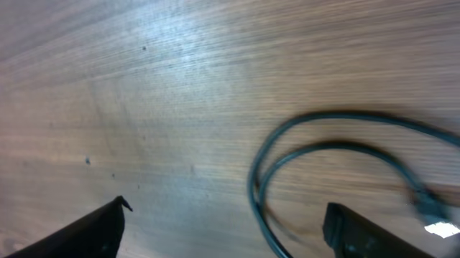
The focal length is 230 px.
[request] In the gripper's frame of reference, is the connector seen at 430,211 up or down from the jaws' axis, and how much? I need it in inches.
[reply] 1.7 down
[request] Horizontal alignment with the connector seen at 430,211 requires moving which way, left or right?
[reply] right
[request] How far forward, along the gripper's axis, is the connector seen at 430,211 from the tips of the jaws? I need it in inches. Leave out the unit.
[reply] 1.9
